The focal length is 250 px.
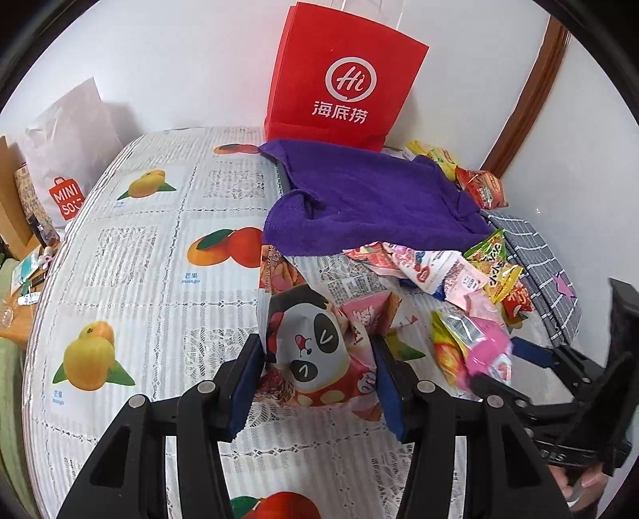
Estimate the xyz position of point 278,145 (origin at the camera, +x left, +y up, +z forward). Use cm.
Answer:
(5.4, 19.2, 31.6)

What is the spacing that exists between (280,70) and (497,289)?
43.0 centimetres

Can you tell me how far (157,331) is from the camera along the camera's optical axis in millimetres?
163

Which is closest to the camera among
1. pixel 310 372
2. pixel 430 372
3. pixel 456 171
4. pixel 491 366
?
pixel 310 372

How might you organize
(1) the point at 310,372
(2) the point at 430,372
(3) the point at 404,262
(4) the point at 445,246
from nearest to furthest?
(1) the point at 310,372 → (2) the point at 430,372 → (3) the point at 404,262 → (4) the point at 445,246

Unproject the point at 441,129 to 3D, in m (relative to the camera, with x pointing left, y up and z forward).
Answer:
(-0.336, 0.398, 0.510)

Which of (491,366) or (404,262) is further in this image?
(404,262)

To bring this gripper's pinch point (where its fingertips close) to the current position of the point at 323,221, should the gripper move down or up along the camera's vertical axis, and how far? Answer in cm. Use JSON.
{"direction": "up", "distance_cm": 8.8}

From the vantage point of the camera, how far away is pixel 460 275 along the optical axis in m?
0.262

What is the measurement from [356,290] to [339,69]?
0.332 meters

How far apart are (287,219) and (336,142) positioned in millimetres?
272

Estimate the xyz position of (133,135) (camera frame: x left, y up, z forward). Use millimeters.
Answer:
(398, 309, 354)

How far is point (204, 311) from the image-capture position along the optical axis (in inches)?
7.25

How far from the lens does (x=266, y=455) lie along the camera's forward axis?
12.9 cm

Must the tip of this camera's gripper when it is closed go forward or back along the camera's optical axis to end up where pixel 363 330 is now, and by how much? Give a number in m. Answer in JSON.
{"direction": "back", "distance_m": 0.023}

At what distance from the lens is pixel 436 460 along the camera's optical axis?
1.73 inches

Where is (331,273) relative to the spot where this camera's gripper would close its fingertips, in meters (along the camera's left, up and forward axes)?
(-0.015, 0.039, 0.110)

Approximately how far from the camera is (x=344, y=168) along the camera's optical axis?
1.223ft

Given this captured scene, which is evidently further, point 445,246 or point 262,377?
point 445,246

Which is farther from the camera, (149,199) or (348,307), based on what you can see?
(149,199)

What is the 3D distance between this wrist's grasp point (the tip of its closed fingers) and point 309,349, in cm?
3.7

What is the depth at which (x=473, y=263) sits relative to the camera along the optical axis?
0.923 ft

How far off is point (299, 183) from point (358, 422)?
0.273 meters

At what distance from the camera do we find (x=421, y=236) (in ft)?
0.874

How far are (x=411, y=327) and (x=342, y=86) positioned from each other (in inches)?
14.38

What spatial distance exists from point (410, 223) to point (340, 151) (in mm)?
168

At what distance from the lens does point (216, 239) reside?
23.1cm
